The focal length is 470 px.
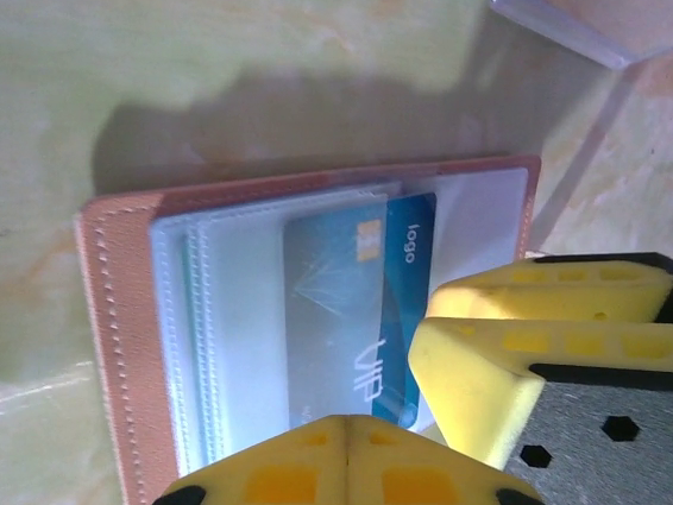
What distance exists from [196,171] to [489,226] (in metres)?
0.103

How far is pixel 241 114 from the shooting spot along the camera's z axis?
0.346 feet

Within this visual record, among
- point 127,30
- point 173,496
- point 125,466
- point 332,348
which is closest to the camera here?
point 173,496

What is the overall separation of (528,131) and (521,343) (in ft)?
0.352

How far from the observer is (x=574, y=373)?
8.8cm

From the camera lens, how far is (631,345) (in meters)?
0.096

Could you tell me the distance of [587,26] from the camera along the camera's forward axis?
0.559 feet

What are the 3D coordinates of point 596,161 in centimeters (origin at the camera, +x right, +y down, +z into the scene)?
(12.7, -4.5, 22.6)

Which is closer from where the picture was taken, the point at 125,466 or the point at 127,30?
the point at 127,30

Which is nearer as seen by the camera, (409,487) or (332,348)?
(409,487)

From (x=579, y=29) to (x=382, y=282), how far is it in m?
0.124

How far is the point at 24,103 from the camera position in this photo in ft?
0.264

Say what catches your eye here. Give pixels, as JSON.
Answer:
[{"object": "clear plastic box", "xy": [609, 23]}]

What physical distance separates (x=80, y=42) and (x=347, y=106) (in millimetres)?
63

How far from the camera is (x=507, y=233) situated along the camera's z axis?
17.1 cm

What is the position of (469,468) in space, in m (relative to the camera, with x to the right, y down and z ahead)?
(0.020, 0.032, 0.068)

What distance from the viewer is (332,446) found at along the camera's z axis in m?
0.076

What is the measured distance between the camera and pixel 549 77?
17.9cm
